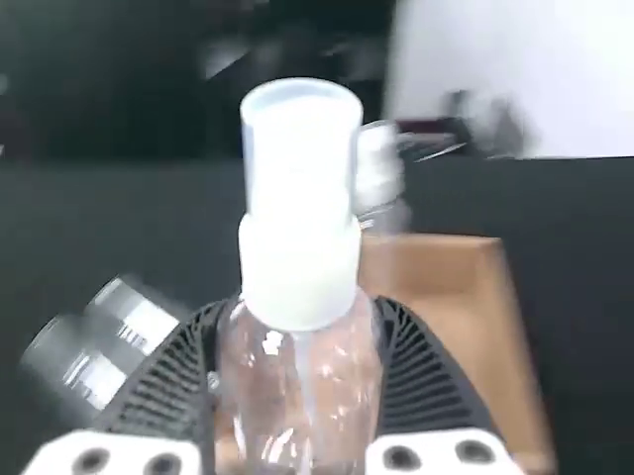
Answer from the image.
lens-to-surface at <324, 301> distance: 9.9 cm
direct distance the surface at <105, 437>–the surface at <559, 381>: 27.5 cm
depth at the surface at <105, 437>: 7.8 cm
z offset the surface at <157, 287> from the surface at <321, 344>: 23.5 cm
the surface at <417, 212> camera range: 37.8 cm
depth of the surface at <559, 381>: 27.3 cm
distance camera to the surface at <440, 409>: 8.5 cm
